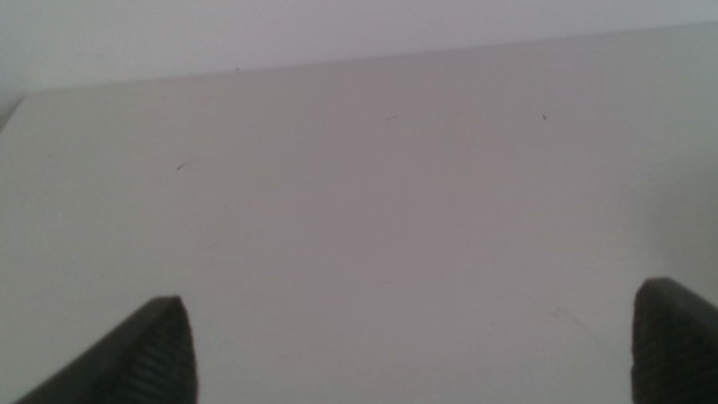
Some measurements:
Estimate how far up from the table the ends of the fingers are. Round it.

16 centimeters

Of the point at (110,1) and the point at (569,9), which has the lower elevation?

the point at (569,9)

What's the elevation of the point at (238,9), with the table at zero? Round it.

6 centimeters

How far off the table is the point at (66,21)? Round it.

6 centimeters

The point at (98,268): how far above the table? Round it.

0 centimeters

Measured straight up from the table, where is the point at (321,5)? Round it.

6 centimeters

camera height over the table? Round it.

24 centimeters

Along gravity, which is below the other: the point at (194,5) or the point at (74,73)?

the point at (74,73)

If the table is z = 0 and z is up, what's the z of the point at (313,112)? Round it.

0 centimeters

